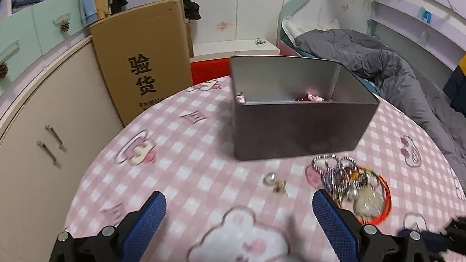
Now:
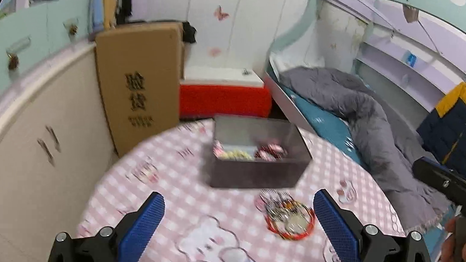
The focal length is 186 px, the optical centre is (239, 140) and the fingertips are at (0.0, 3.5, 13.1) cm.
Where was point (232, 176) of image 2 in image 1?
[267, 139]
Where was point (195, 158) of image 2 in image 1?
[210, 122]
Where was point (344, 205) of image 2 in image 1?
[413, 168]
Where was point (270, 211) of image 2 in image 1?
[331, 186]
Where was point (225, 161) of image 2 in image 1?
[253, 105]
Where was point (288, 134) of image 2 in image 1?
[333, 77]
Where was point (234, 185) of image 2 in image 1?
[271, 153]
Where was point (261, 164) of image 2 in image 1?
[309, 108]
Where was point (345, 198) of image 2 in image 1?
[411, 160]
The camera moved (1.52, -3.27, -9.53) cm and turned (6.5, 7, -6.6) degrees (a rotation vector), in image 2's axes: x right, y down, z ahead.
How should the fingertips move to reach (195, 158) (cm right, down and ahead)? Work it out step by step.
Match in image 1: (210, 122)
Lens distortion: small
Without the rotation = (210, 122) rotated by (-6.5, -7, 6.6) degrees = (188, 138)
Shift in y = 138 - 158 = -20 px
Pixels from centre = 138 - 140 = -2 px
Depth = (focal length · move down - pixels from centre · move ahead) / shift = (186 · (-3.27) - (-2) · (-9.53)) / (-20) = (-608.22 - 19.06) / (-20) = -627.28 / (-20) = 31.4 cm
Right of the camera ≈ -7.5 cm
Down from the camera ≈ 3.2 cm
From the fingertips = (right, down, depth) - fingertips = (-7.5, 3.2, 31.4) - (0.0, 3.5, 13.1) = (-7.5, -0.3, 18.3) cm
Between the fingers? no
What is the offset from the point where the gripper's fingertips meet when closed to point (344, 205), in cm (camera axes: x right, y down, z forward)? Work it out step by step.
Match in image 1: (413, 168)
Lens distortion: too large to triangulate
Depth ≈ 27.8 cm
Right of the camera ≈ 18.7 cm
Down from the camera ≈ 11.6 cm
From the fingertips = (right, down, depth) - fingertips = (18.7, 11.6, 27.8) - (0.0, 3.5, 13.1) = (18.7, 8.1, 14.7) cm
Between the fingers? no
